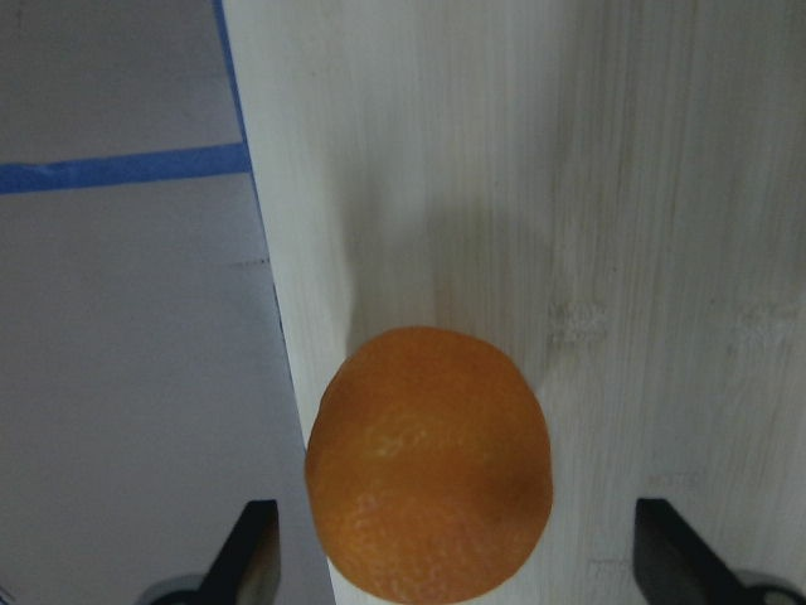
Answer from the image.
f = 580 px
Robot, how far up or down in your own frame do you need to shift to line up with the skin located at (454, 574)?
down: 1.0 cm
